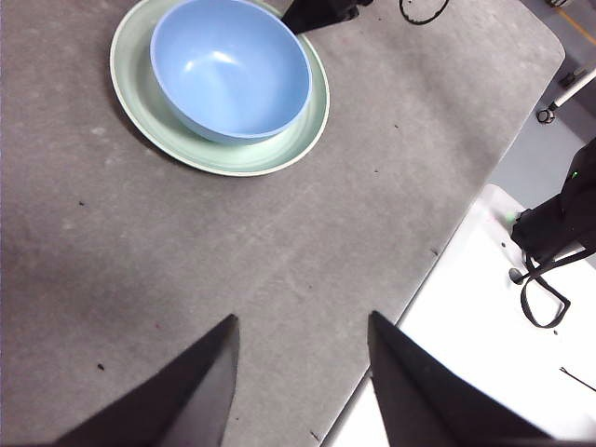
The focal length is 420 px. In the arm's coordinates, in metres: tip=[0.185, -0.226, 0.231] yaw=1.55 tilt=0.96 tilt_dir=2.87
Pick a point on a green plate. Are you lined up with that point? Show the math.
Green plate: at (135, 84)
Where the gripper would land if lowered straight down: (205, 420)
Error right in the image ≈ -0.097 m
Error up in the image ≈ 0.260 m
Image right, in the arm's axes = (cos(yaw), sin(yaw)) = (cos(1.55), sin(1.55)) = (0.021, 1.000)
Image up, in the arm's axes = (-sin(yaw), cos(yaw)) = (-1.000, 0.021)
Move = error right × image right + error up × image up = -0.097 × (0.021, 1.000) + 0.260 × (-1.000, 0.021) = (-0.262, -0.092) m
Goal = tip + move = (0.185, -0.226) + (-0.262, -0.092) = (-0.077, -0.318) m
Distance to move = √((-0.262)² + (-0.092)²) = 0.278 m
Lined up (within 0.02 m)? 0.278 ≥ 0.02, so no
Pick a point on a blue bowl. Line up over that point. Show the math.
Blue bowl: at (233, 69)
Where the gripper would land if lowered straight down: (205, 420)
Error right in the image ≈ -0.017 m (measured in the arm's xy plane; from this camera angle, the point appears right of the landing spot)
Error up in the image ≈ 0.314 m
Image right, in the arm's axes = (cos(yaw), sin(yaw)) = (cos(1.55), sin(1.55)) = (0.021, 1.000)
Image up, in the arm's axes = (-sin(yaw), cos(yaw)) = (-1.000, 0.021)
Move = error right × image right + error up × image up = -0.017 × (0.021, 1.000) + 0.314 × (-1.000, 0.021) = (-0.314, -0.010) m
Goal = tip + move = (0.185, -0.226) + (-0.314, -0.010) = (-0.129, -0.236) m
Distance to move = √((-0.314)² + (-0.010)²) = 0.314 m
Lined up before the move (within 0.02 m)? 0.314 ≥ 0.02, so no
